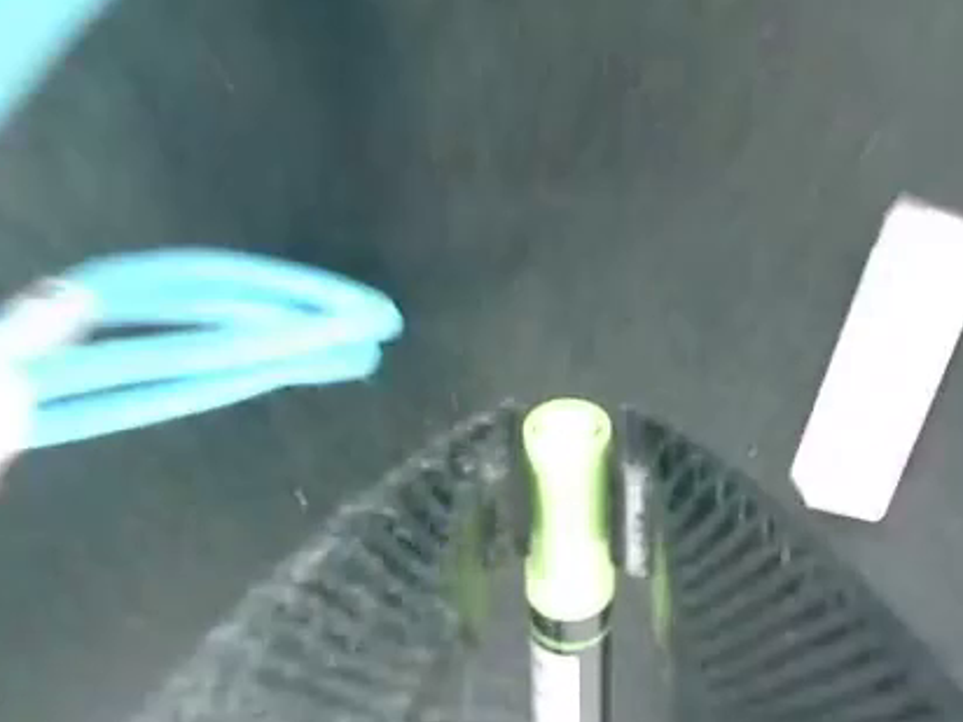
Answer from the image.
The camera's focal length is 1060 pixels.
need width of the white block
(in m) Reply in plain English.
About 0.024 meters, judging by the image.
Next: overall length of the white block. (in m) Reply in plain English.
I'd say 0.068 meters.
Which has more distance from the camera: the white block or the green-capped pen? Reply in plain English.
The white block is deeper.
